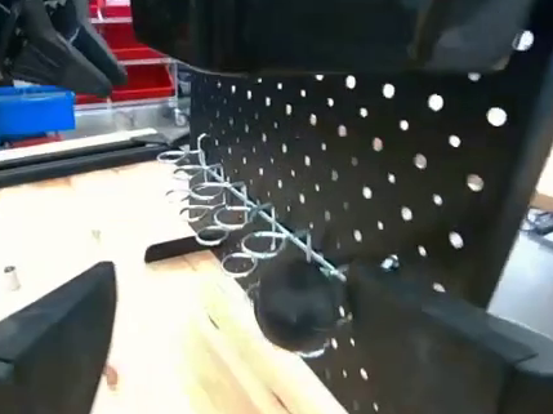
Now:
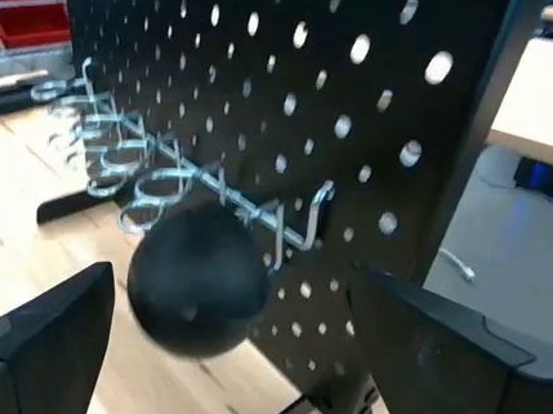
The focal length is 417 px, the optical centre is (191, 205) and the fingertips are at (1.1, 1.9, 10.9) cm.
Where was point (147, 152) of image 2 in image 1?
[249, 215]
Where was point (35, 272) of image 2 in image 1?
[142, 302]
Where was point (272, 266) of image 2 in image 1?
[345, 317]
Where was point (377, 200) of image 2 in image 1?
[432, 272]
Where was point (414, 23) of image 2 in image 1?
[460, 148]
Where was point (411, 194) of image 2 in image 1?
[457, 270]
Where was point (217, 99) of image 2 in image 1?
[309, 180]
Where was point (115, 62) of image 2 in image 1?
[226, 138]
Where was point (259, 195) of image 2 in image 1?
[337, 258]
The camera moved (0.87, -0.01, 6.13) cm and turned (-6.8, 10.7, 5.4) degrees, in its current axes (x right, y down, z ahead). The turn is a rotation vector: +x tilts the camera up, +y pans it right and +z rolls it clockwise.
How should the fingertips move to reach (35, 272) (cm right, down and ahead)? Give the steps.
Match in image 1: (142, 302)
Lens distortion: small
Without the rotation = (142, 302) rotated by (6.8, -10.7, -5.4) degrees = (70, 262)
Parallax in x = 70 − 35 = 35 px
Pixels from centre = 70 − 191 = -121 px
Depth = (focal length × move right − pixels from centre × move ahead) / parallax = (417 × 0.87 − (-121) × 6.13) / 35 = (362.79 − (-741.73)) / 35 = 1104.52 / 35 = 31.6 cm
Right of the camera = (x − centre x) × depth / focal length = (35 − 191) × 31.6 / 417 = -11.8 cm
Down from the camera = (y − centre y) × depth / focal length = (272 − 205) × 31.6 / 417 = 5.1 cm
Offset = (right, down, depth) − fingertips = (-11.8, 5.1, 31.6) − (1.1, 1.9, 10.9) = (-12.9, 3.2, 20.7) cm
Is that point where the fingertips would close? no
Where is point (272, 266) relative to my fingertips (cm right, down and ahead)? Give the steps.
Match in image 1: (345, 317)
Lens distortion: small
Without the rotation = (345, 317) rotated by (6.8, -10.7, -5.4) degrees = (266, 251)
Parallax in y = 251 − 266 = -15 px
Pixels from centre = 251 − 205 = 46 px
Depth = (focal length × move down − pixels from centre × move ahead) / parallax = (417 × (-0.01) − 46 × 6.13) / (-15) = (-4.17 − 281.98) / (-15) = -286.15 / (-15) = 19.1 cm
Right of the camera = (x − centre x) × depth / focal length = (272 − 191) × 19.1 / 417 = 3.7 cm
Down from the camera = (y − centre y) × depth / focal length = (266 − 205) × 19.1 / 417 = 2.8 cm
Offset = (right, down, depth) − fingertips = (3.7, 2.8, 19.1) − (1.1, 1.9, 10.9) = (2.6, 0.9, 8.2) cm
Is that point where the fingertips would close? no
